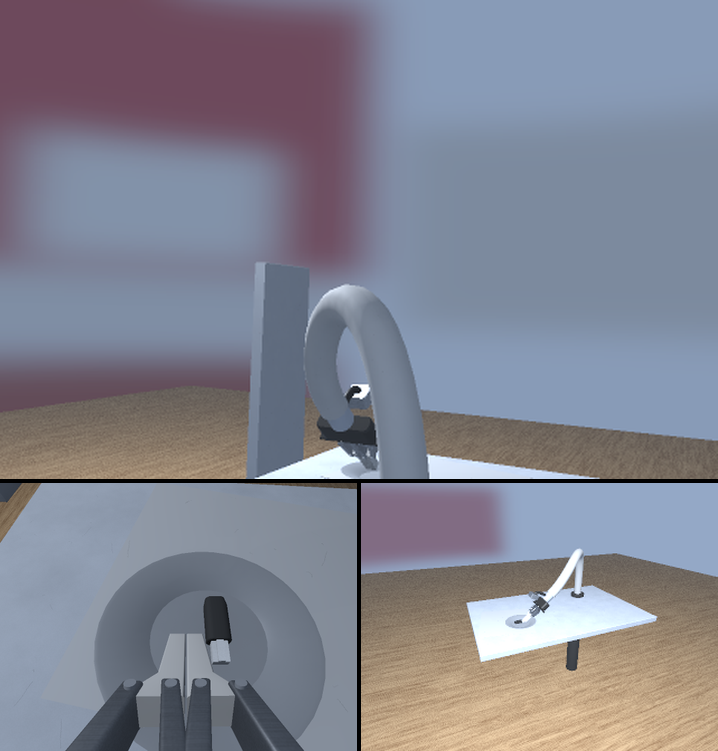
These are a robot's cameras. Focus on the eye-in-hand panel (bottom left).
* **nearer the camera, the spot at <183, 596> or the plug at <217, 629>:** the plug at <217, 629>
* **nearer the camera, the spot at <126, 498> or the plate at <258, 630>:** the plate at <258, 630>
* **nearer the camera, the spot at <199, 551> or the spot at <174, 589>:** the spot at <174, 589>
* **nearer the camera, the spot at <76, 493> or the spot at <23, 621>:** the spot at <23, 621>
